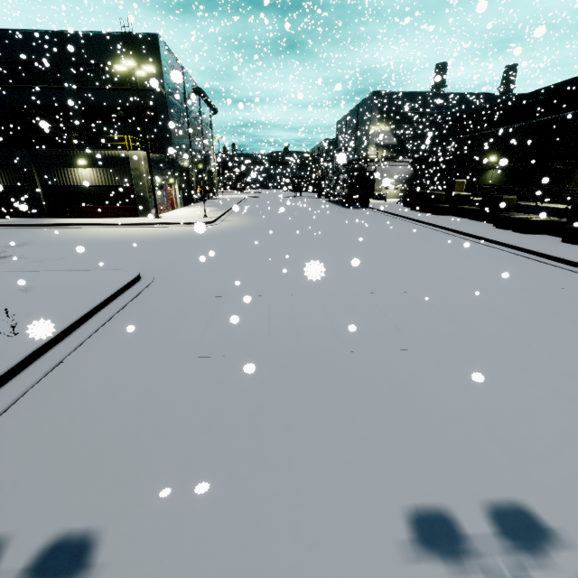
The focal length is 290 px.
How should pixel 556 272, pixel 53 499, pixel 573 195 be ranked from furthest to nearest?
pixel 573 195
pixel 556 272
pixel 53 499

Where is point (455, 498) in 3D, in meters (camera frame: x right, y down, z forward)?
(1.71, 2.15, 2.96)

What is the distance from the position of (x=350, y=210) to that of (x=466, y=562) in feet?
100

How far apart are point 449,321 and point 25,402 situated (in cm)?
804

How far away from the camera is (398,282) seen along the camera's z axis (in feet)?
30.4

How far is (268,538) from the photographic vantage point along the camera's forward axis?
2.63 m

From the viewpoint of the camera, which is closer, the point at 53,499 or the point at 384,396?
the point at 53,499

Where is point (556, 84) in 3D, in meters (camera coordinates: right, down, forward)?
(23.14, -17.67, 24.97)

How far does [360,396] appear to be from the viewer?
436 centimetres

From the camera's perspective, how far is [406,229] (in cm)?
1905

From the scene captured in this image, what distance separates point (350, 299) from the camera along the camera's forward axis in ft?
26.1

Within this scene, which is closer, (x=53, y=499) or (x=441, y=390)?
(x=53, y=499)

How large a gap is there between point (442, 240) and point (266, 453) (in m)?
15.6

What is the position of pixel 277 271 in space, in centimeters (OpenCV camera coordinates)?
(-41, -63, 1040)

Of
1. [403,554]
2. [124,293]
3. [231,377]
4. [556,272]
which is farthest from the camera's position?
[556,272]

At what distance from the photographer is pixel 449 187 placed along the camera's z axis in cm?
2414

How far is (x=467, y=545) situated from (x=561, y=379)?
368 centimetres

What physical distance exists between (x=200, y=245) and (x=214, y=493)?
12.9m

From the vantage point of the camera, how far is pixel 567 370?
4.96 meters

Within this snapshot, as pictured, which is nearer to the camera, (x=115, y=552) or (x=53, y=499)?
(x=115, y=552)

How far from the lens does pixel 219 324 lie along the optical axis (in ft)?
21.5

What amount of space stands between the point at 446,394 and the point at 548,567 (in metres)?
2.11

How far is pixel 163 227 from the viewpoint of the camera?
66.1ft
